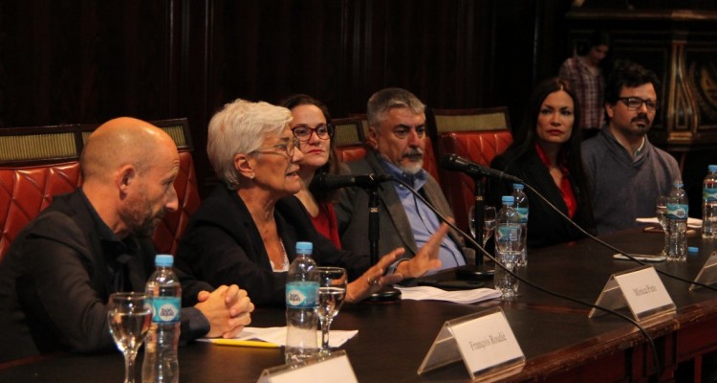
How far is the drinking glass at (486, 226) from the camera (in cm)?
399.8
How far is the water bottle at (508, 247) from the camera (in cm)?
356.6
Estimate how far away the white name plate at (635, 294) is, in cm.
304.7
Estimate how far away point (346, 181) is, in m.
3.170
